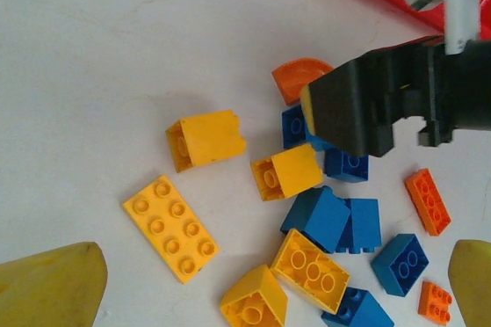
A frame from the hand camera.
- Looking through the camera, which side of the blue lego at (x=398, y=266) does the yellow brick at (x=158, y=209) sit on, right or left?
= left
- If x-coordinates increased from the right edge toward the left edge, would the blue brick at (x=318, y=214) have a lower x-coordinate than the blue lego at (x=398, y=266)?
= no
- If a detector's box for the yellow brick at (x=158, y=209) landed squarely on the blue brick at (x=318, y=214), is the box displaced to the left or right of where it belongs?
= right
